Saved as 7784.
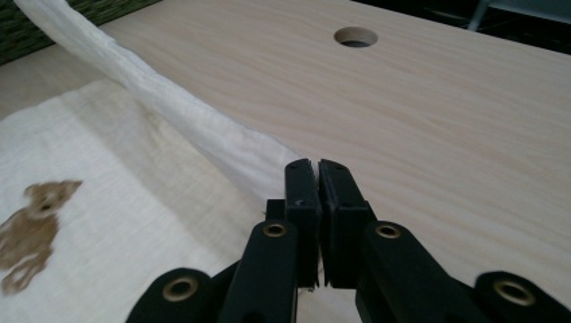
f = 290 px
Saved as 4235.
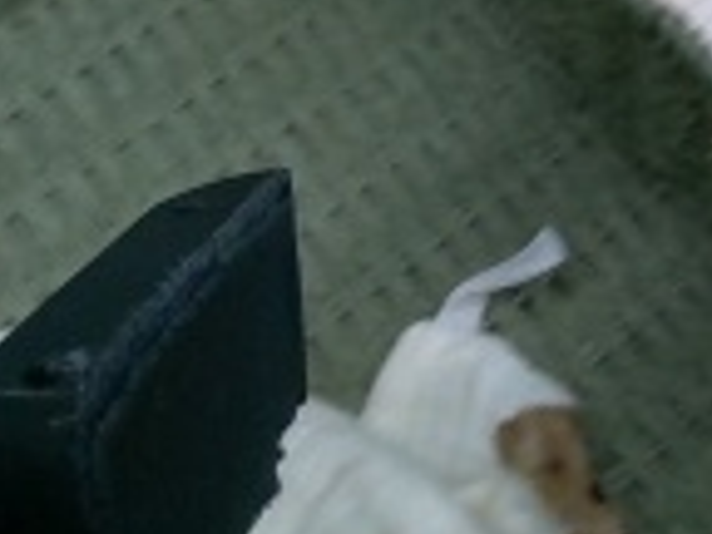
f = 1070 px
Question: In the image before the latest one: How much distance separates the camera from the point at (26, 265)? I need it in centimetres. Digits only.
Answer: 17.8

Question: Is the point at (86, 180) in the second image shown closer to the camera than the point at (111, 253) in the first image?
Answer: No.

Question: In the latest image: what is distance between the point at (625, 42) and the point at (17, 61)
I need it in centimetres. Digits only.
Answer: 17.3

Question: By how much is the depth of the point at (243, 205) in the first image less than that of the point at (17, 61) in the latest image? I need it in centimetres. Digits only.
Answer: 11.4

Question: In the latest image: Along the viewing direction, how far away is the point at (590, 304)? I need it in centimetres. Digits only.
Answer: 24.7

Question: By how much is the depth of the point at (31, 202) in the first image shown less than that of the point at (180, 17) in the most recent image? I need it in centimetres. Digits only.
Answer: 9.9

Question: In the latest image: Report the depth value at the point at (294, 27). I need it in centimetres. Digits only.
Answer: 29.6

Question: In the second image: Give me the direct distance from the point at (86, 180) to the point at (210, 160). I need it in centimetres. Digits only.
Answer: 3.1

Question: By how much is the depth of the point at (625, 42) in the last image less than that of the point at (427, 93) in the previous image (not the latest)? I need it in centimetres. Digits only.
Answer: 4.6

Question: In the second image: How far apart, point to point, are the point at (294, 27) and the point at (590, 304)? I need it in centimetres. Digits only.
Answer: 11.3

